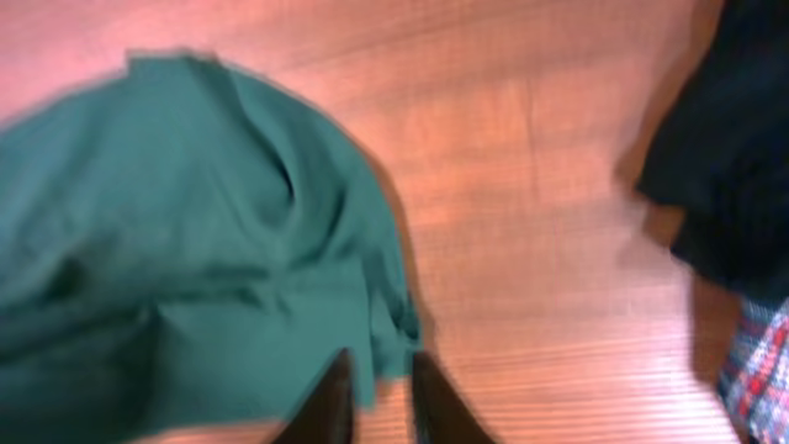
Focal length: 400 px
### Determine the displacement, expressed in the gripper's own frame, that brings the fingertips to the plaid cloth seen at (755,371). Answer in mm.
250 millimetres to the right, 137 millimetres down, 136 millimetres forward

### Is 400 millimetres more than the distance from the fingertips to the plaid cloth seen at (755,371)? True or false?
true

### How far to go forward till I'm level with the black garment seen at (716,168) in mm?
168 millimetres

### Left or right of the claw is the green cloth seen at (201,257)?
left

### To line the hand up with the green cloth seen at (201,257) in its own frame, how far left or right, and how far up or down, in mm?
175 millimetres to the left, 111 millimetres down

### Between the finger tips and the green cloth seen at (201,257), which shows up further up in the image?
the green cloth seen at (201,257)

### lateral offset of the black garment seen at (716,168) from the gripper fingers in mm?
202 millimetres to the right

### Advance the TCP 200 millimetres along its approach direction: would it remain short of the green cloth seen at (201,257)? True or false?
true

